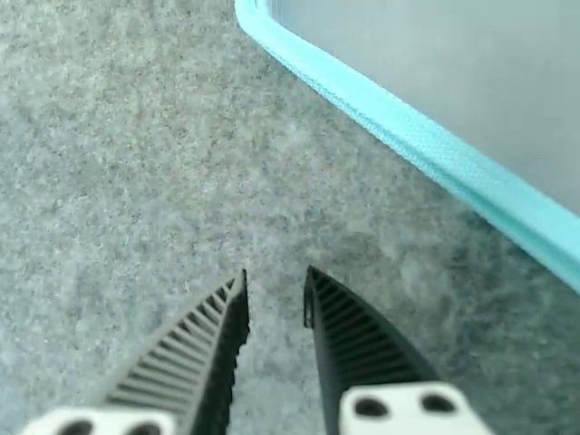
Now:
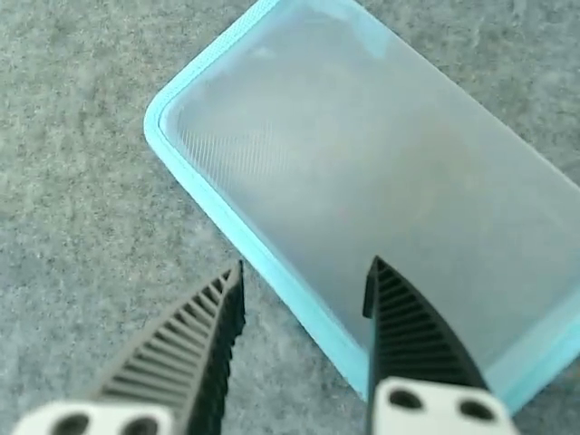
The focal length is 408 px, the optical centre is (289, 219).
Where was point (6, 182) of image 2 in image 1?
[66, 75]
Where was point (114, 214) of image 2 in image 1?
[188, 111]
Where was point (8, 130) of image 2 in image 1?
[69, 15]
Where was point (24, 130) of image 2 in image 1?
[86, 15]
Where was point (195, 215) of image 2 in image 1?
[287, 111]
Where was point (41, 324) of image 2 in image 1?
[102, 240]
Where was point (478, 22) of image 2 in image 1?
out of view
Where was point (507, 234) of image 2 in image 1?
out of view
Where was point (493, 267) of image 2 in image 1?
out of view
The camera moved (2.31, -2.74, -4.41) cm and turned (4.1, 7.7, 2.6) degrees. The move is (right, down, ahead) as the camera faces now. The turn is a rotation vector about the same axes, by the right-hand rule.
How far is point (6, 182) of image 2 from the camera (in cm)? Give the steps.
Match in image 1: (66, 75)
Lens distortion: small
With the camera's turn undone = (66, 75) rotated by (-4.1, -7.7, -2.6) degrees = (-11, 108)
Disparity in y = 108 − 182 = -74 px
Pixels from centre = 108 − 219 = -111 px
Depth = (focal length × move down − pixels from centre × move ahead) / disparity = (408 × (-2.74) − (-111) × (-4.41)) / (-74) = (-1117.92 − 489.51) / (-74) = -1607.43 / (-74) = 21.7 cm
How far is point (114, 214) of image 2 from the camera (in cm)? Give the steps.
Match in image 1: (188, 111)
Lens distortion: small
With the camera's turn undone = (188, 111) rotated by (-4.1, -7.7, -2.6) degrees = (125, 144)
Disparity in y = 144 − 214 = -70 px
Pixels from centre = 144 − 219 = -75 px
Depth = (focal length × move down − pixels from centre × move ahead) / disparity = (408 × (-2.74) − (-75) × (-4.41)) / (-70) = (-1117.92 − 330.75) / (-70) = -1448.67 / (-70) = 20.7 cm
